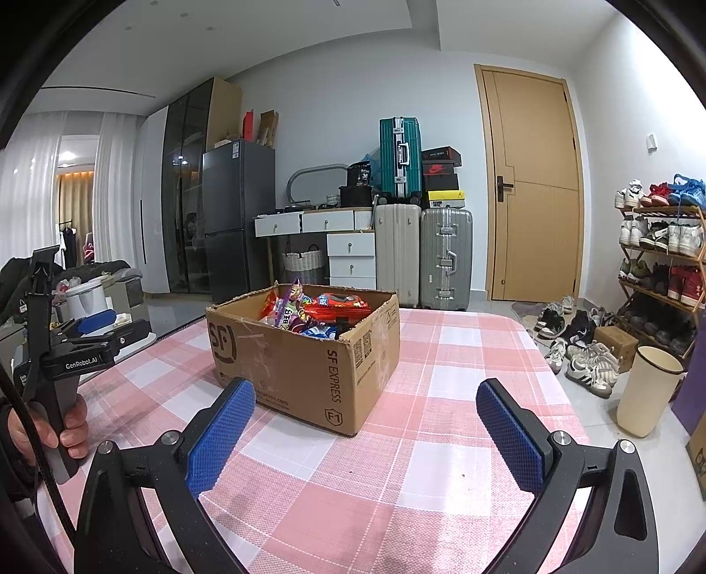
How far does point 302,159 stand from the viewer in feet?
7.718

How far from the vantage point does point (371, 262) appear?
2.062 metres

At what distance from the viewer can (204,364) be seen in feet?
1.321

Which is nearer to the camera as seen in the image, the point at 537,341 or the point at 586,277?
the point at 537,341

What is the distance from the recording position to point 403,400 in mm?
319

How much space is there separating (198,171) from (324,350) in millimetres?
3062

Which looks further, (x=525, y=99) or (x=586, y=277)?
(x=586, y=277)

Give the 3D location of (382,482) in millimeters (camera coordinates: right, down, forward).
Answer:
(15, 156, 201)

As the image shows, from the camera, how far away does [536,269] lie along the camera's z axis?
7.153 feet

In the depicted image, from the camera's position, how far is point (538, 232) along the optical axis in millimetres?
2083

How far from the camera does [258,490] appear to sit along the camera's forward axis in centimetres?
18.6

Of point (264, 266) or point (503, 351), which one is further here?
point (264, 266)

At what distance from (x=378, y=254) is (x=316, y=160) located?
3.980 feet

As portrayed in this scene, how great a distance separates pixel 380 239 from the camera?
1977mm

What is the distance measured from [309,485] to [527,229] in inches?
101.91

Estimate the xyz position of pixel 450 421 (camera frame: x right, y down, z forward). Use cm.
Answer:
(9.5, 13.0, 27.4)

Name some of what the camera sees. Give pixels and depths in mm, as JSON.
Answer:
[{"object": "open box", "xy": [309, 353], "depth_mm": 241}, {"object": "checked table", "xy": [463, 353], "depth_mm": 424}]

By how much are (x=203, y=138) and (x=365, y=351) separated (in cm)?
316.1
